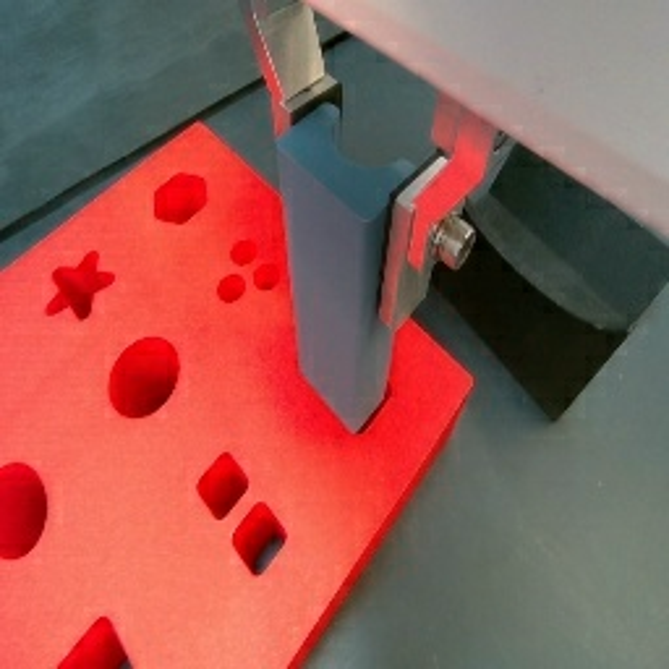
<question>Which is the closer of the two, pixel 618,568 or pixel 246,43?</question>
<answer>Pixel 618,568.</answer>
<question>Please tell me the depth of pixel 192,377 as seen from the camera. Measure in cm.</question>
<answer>20.5 cm.</answer>
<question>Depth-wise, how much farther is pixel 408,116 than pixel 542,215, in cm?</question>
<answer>7.2 cm.</answer>
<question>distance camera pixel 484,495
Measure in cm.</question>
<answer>22.7 cm.</answer>
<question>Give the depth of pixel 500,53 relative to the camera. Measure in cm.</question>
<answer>6.5 cm.</answer>
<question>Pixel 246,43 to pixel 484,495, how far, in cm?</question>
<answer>34.2 cm.</answer>
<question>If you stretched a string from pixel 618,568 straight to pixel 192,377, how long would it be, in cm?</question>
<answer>23.1 cm.</answer>
